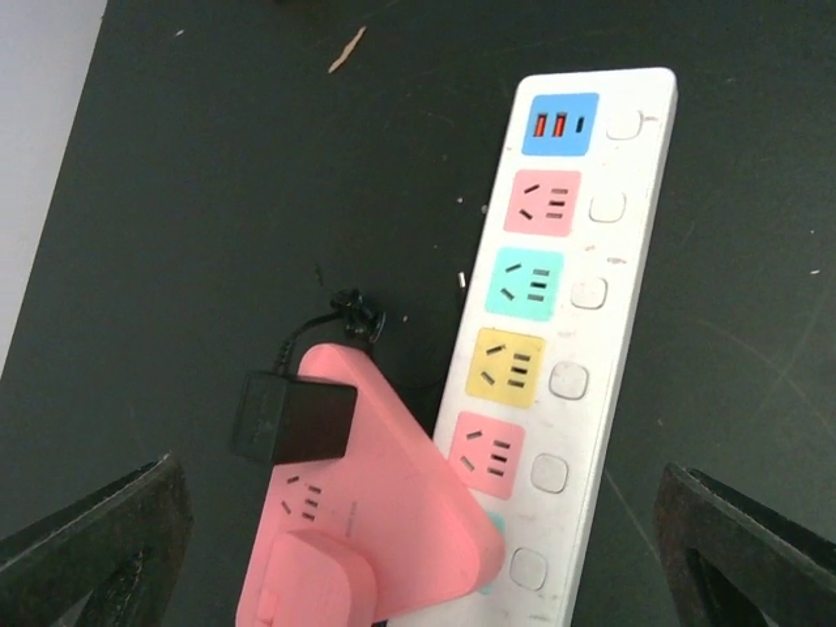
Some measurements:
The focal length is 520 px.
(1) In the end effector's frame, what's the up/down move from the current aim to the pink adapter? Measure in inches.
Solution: Looks like 4.2 inches down.
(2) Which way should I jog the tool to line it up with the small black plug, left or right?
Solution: For the small black plug, it's left.
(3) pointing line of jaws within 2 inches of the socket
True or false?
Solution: false
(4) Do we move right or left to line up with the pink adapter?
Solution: My answer: left.
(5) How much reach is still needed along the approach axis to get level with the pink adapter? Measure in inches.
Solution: That'd be 3.5 inches.
